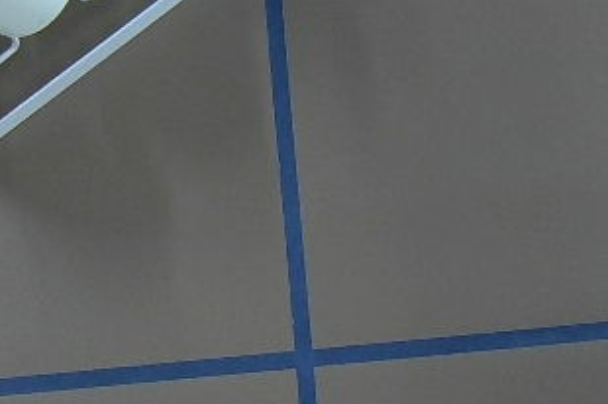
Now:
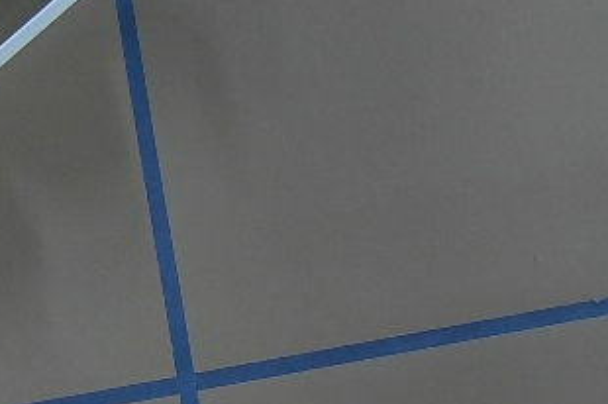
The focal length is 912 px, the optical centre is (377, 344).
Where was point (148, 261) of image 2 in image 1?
[275, 234]
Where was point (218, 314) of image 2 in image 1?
[341, 293]
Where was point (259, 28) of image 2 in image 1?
[405, 9]
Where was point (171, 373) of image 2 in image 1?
[290, 347]
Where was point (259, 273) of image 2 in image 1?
[386, 255]
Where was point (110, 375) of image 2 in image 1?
[230, 344]
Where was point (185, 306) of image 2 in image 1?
[309, 282]
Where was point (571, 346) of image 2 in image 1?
out of view
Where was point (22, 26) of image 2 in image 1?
out of view
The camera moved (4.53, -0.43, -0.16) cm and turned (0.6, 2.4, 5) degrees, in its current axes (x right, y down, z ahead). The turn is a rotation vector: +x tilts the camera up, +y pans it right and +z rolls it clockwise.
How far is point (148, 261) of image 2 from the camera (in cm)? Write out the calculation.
In image 1: (275, 234)
Lens distortion: small
Without the rotation = (275, 234) rotated by (-0.6, -2.4, -5) degrees = (227, 254)
Shift in x = 227 - 148 = 79 px
Pixels from centre = 227 - 377 = -150 px
Depth = (focal length × move right - pixels from centre × move ahead) / shift = (912 × 4.53 - (-150) × (-0.16)) / 79 = (4131.36 - 24) / 79 = 4107.36 / 79 = 52.0 cm
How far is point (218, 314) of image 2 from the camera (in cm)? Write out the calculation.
In image 1: (341, 293)
Lens distortion: small
Without the rotation = (341, 293) rotated by (-0.6, -2.4, -5) degrees = (299, 307)
Shift in x = 299 - 218 = 81 px
Pixels from centre = 299 - 377 = -78 px
Depth = (focal length × move right - pixels from centre × move ahead) / shift = (912 × 4.53 - (-78) × (-0.16)) / 81 = (4131.36 - 12.48) / 81 = 4118.88 / 81 = 50.9 cm
